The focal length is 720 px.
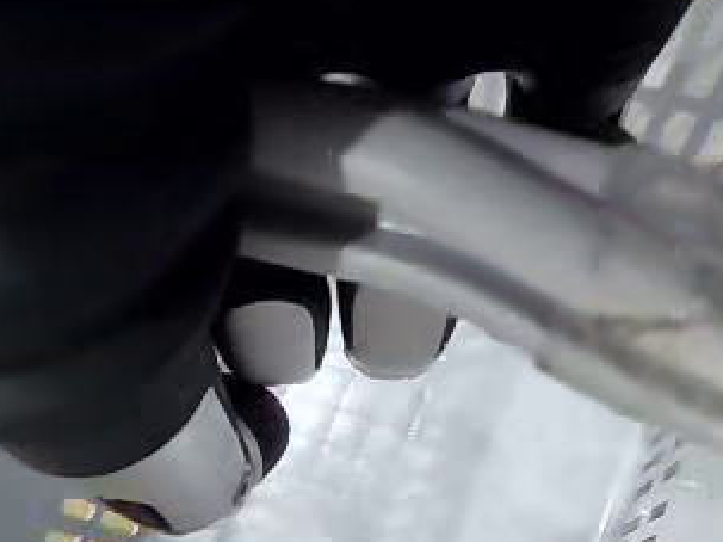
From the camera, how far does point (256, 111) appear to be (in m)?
0.071

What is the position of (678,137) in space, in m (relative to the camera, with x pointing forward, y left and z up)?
(0.268, -0.104, 0.042)

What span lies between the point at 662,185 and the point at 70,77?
49 mm

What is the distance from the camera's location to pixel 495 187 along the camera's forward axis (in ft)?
0.221

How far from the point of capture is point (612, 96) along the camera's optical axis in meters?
0.090

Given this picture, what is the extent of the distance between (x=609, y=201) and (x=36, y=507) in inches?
10.93

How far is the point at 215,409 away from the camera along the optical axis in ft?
0.286

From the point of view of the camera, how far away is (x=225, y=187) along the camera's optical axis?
6.4 centimetres

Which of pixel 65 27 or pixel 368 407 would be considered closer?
pixel 65 27

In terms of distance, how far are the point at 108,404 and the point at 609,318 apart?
0.150ft

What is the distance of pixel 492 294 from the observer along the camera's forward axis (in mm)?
70

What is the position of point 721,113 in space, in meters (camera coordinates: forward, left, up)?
(0.247, -0.108, 0.045)

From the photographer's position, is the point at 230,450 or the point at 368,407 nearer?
the point at 230,450

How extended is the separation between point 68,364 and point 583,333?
4.5cm

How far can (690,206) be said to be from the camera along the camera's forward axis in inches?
2.62

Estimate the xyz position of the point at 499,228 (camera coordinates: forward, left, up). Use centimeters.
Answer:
(6.7, -1.2, 0.3)

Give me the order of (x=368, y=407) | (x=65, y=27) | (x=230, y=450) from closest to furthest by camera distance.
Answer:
(x=65, y=27) < (x=230, y=450) < (x=368, y=407)

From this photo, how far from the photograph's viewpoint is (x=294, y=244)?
0.074m

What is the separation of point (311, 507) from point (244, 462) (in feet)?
0.838

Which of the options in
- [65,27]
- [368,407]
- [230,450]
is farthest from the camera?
[368,407]

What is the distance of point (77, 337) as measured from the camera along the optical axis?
2.28 inches
